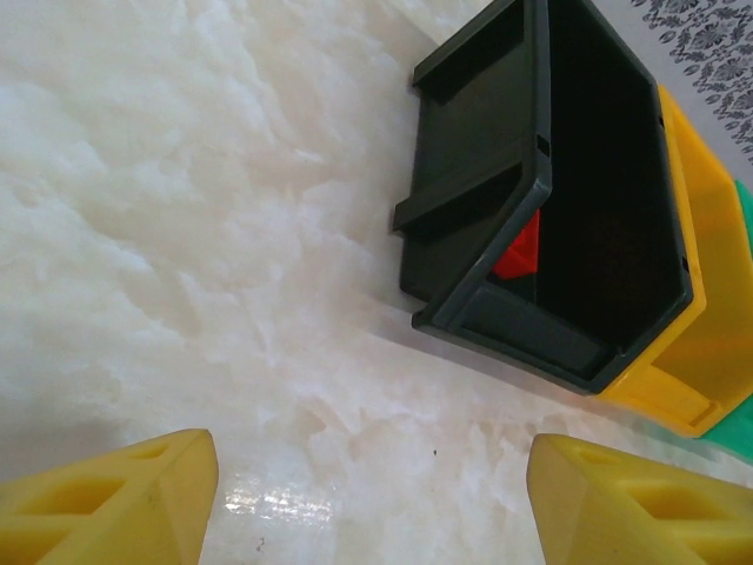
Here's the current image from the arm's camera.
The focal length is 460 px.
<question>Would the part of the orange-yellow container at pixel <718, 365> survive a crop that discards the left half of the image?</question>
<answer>yes</answer>
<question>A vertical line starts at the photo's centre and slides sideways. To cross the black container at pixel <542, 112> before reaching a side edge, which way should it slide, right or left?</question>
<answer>right</answer>
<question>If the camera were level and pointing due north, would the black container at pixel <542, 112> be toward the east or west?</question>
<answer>east</answer>
